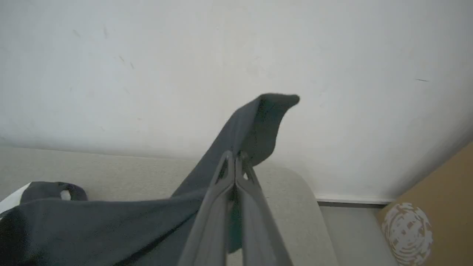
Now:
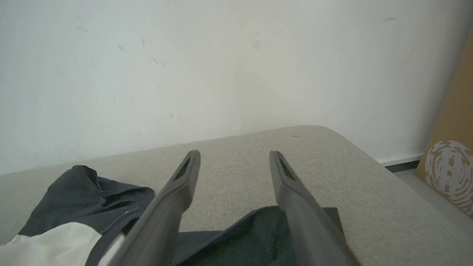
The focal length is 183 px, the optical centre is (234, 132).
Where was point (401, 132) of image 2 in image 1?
[378, 181]
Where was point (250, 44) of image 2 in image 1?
[246, 68]
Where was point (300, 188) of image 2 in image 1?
on the gripper
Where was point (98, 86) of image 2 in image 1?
[50, 72]
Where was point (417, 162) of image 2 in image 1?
[383, 205]
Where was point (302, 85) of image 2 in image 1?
[294, 123]
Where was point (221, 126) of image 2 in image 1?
[196, 140]
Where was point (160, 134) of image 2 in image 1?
[127, 134]
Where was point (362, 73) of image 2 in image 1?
[364, 126]
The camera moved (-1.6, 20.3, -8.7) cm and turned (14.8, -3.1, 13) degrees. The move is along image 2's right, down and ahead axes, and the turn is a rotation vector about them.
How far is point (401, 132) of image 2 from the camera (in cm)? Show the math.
Match in image 1: (378, 181)
Lens distortion: too large to triangulate
Depth ≈ 64.1 cm
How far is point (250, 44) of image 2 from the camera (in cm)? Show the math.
Match in image 1: (246, 68)
Lens distortion: small
Without the rotation = (246, 68) rotated by (-14.8, 3.1, -13) degrees = (246, 115)
Parallax in y = 115 − 44 = 71 px
Pixels from centre = 115 − 132 = -17 px
Depth = (focal length × move down − pixels from centre × move ahead) / parallax = (183 × 20.3 − (-17) × (-8.7)) / 71 = (3714.9 − 147.9) / 71 = 3567 / 71 = 50.2 cm
